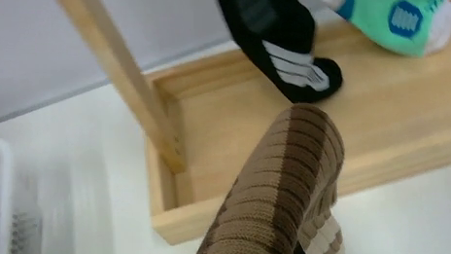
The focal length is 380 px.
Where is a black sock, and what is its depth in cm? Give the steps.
Pixel: (262, 19)
Edges: (234, 41), (302, 4)
Apparent size = sqrt((302 - 234)^2 + (41 - 4)^2) = 77 px
True size ≈ 7.8 cm
Depth = focal length * true size / apparent size = 380 * 7.8 / 77 = 38.5 cm
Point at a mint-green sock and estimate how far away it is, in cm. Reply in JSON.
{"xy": [385, 5], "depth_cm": 48.8}
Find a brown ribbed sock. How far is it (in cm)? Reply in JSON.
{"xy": [268, 214], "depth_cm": 9.3}
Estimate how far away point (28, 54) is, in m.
0.55
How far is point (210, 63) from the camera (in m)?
0.52
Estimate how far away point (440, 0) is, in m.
0.50
